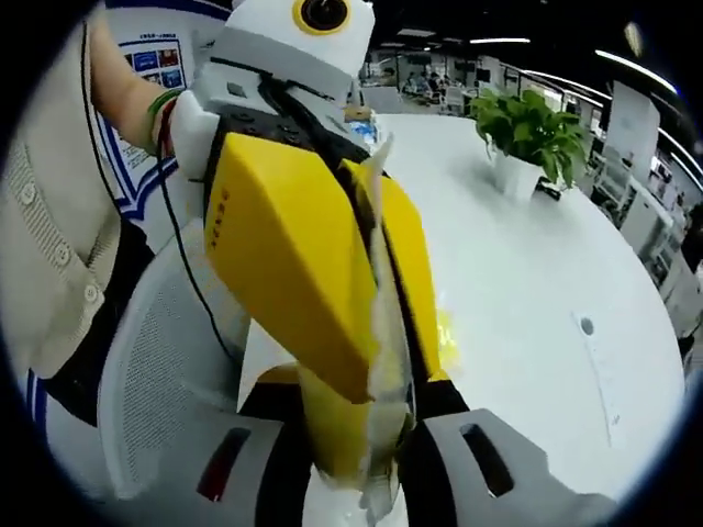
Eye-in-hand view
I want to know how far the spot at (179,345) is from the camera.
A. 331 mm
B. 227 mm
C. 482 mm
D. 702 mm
B.
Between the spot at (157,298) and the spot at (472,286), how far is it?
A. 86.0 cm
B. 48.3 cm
B.
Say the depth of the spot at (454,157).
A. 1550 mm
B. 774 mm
B.
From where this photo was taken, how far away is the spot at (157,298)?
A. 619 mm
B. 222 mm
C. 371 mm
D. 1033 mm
B.
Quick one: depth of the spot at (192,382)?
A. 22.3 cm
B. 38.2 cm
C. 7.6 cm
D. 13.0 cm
A.
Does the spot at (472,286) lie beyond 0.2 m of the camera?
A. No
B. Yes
B.
